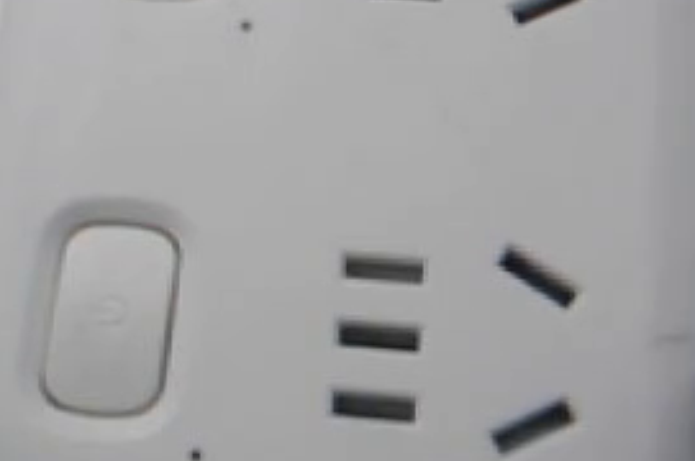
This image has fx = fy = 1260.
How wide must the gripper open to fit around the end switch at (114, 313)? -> The end switch at (114, 313): about 1.0 centimetres.
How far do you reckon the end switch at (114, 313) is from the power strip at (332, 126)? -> About 2.5 centimetres apart.
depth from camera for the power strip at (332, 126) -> It's roughly 11.1 centimetres from the lens.
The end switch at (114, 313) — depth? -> Roughly 10.8 centimetres.
